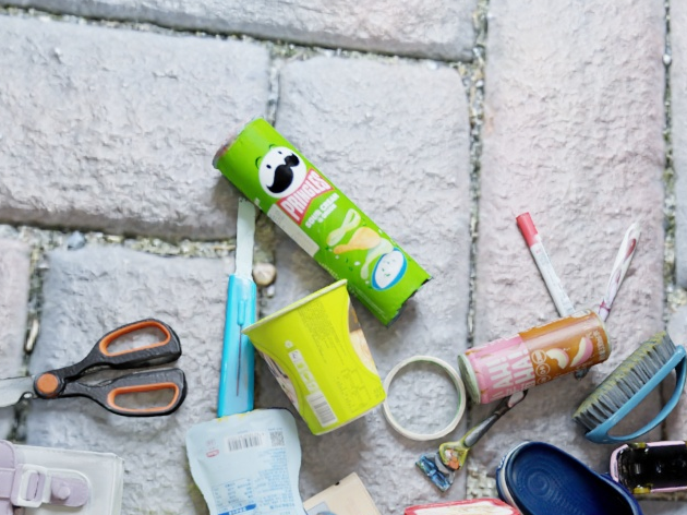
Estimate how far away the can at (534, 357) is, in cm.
100.9
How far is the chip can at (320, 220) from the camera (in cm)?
98.5
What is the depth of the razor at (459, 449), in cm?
101.5
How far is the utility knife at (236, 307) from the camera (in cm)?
98.5
